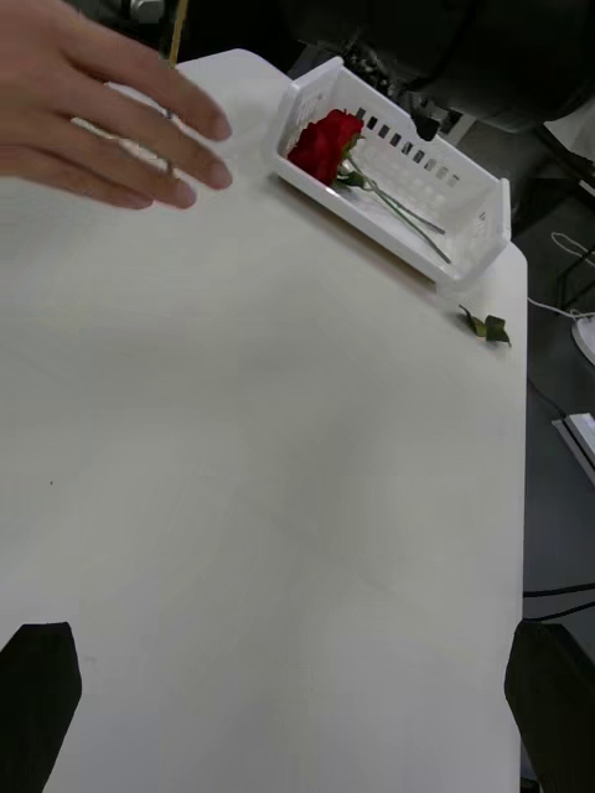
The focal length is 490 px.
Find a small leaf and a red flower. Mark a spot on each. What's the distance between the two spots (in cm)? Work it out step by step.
Small leaf: at (487, 327), depth ≈ 72.6 cm
Red flower: at (325, 143), depth ≈ 68.8 cm
Difference in the image plane ≈ 35.6 cm
Depth difference = 72.6 - 68.8 = 3.8 cm
Total distance = √(difference in the image plane² + depth difference²) = √(35.6² + 3.8²) = 35.8 cm
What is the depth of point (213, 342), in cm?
47.2
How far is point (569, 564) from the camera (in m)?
1.724
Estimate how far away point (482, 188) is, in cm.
85.5
